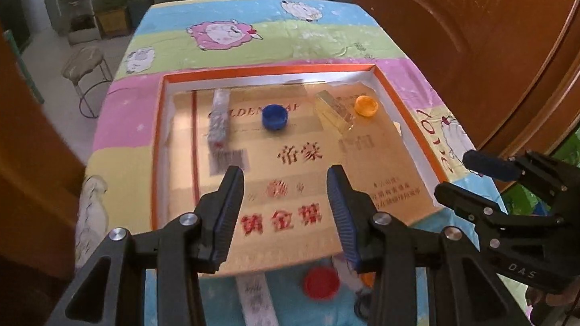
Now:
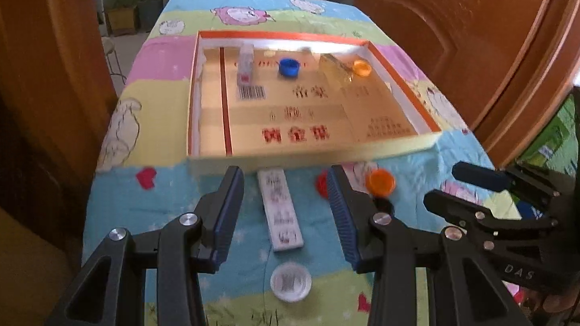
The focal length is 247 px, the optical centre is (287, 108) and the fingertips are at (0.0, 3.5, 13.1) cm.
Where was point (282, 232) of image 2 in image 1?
out of view
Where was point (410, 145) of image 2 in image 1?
[418, 212]
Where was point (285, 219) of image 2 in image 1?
out of view
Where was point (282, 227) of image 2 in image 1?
out of view
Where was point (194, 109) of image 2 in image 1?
[160, 190]
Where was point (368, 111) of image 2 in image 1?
[371, 171]
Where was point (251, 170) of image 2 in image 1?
[230, 273]
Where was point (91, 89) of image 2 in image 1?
[41, 173]
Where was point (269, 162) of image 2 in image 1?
[249, 263]
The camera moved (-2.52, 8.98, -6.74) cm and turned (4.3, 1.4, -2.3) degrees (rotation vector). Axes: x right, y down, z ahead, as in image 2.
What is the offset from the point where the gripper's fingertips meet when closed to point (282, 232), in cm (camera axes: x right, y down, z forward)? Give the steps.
Match in image 1: out of view, so can't triangulate
Depth by eye ≈ 17.9 cm
Right of the camera ≈ -0.4 cm
Down from the camera ≈ 9.9 cm
From the fingertips = (right, down, depth) - fingertips = (-0.4, 9.9, 17.9) - (0.0, 3.5, 13.1) = (-0.4, 6.4, 4.8) cm
Would the fingertips close on that exact spot? no
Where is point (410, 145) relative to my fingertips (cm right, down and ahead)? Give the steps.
Match in image 1: (418, 212)
Lens distortion: too large to triangulate
Depth by eye ≈ 26.4 cm
Right of the camera ≈ 14.6 cm
Down from the camera ≈ 4.3 cm
From the fingertips = (right, down, depth) - fingertips = (14.6, 4.3, 26.4) - (0.0, 3.5, 13.1) = (14.6, 0.8, 13.3) cm
Would the fingertips close on that exact spot? no
